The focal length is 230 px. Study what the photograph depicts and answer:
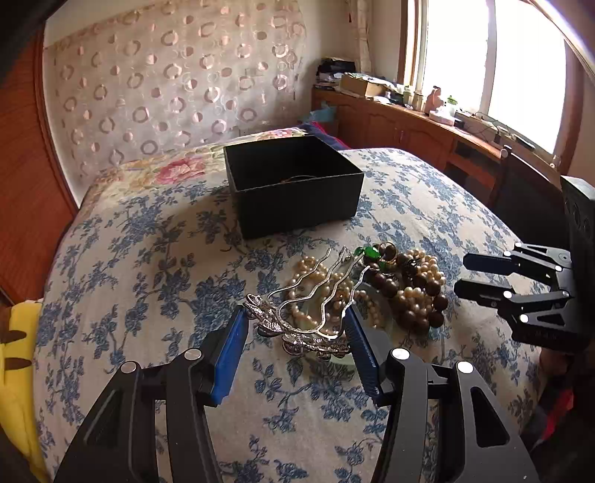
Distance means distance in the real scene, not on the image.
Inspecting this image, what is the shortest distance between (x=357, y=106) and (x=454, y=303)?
5.920 feet

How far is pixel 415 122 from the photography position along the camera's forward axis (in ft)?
3.686

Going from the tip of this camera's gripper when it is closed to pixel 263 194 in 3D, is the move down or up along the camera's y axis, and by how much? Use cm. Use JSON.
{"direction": "up", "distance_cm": 8.5}

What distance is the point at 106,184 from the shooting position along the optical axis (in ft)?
2.777

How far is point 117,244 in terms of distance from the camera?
21.7 centimetres

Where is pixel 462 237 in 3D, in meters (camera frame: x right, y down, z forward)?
(0.212, -0.020, 0.238)

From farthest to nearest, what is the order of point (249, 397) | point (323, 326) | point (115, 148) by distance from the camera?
point (115, 148) > point (323, 326) > point (249, 397)

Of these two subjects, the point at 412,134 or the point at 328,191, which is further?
the point at 412,134

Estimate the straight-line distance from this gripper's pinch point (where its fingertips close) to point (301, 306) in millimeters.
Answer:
43

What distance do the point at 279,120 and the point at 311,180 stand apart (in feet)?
6.911

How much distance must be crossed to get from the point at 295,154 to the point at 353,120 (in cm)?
166.6

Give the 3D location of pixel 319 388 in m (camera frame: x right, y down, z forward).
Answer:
(0.015, 0.088, 0.130)

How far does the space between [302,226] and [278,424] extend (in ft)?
0.595

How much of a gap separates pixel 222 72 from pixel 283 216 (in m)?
1.992

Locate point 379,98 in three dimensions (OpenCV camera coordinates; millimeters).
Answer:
(615, -1160, 1355)

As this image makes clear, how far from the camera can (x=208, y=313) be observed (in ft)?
0.544

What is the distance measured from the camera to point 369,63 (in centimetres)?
148.5

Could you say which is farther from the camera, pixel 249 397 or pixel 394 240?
pixel 394 240

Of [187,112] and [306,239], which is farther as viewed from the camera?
[187,112]

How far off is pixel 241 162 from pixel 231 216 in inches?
3.17

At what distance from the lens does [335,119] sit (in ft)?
5.622

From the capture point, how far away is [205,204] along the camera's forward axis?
0.268 metres

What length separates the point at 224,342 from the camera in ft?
0.273

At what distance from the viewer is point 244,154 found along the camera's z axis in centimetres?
27.1

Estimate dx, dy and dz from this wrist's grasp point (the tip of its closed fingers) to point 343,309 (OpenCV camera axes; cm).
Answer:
(3.5, 0.8, 3.7)

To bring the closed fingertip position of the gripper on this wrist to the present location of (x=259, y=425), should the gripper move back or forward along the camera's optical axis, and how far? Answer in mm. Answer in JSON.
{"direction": "back", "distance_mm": 20}

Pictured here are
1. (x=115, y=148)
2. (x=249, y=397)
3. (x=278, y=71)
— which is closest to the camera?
(x=249, y=397)
